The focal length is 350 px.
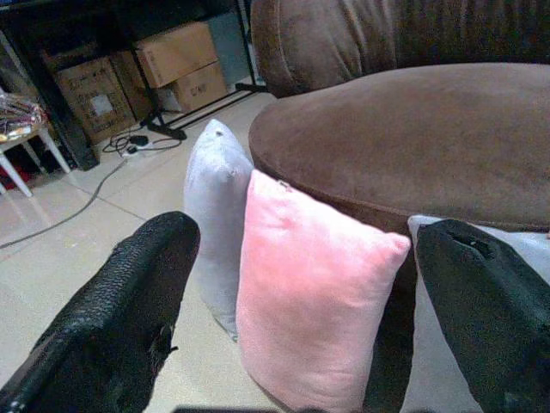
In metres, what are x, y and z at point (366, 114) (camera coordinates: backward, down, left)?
(-0.539, -0.140, -0.138)

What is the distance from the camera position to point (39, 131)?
4.923 ft

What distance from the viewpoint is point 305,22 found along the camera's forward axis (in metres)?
0.71

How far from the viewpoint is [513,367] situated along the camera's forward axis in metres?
0.07

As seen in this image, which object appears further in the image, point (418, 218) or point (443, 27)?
point (443, 27)

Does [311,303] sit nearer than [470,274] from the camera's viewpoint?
No

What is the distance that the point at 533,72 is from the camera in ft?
1.93

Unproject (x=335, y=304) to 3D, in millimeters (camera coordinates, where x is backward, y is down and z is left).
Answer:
(-424, 120, -71)

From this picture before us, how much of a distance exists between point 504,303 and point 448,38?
0.82m

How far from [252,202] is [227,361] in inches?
14.51

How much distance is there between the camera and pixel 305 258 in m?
0.45

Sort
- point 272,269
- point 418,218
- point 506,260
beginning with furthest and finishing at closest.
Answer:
point 272,269
point 418,218
point 506,260

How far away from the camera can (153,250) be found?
7.4cm

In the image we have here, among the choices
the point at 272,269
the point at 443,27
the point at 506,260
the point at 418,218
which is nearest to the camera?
the point at 506,260

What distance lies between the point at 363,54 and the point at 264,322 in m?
0.61

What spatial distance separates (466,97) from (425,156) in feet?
0.52

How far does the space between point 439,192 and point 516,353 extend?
368mm

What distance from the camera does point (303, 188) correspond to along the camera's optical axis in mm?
528

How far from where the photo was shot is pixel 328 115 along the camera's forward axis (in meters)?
0.57

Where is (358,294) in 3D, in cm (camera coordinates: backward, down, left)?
(-40.6, 10.4, -9.5)

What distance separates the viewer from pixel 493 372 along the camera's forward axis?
71mm

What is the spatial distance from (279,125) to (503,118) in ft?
1.12

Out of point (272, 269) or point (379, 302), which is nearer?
point (379, 302)
